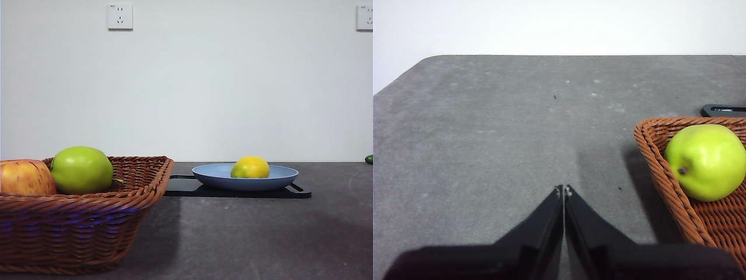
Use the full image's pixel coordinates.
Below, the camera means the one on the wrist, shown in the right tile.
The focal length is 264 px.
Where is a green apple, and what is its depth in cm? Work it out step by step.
Location: (707, 161)
Edge pixels: (686, 127), (730, 193)
Size in the image = √((730 − 686)² + (193 − 127)²) = 79 px
Actual size ≈ 7.1 cm
Depth = focal length × actual size ÷ size in the image = 264 × 7.1 ÷ 79 = 23.7 cm
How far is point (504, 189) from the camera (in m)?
0.297
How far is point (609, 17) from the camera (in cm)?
69.2
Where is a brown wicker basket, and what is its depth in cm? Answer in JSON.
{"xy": [664, 175], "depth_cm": 22.3}
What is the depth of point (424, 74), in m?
0.593
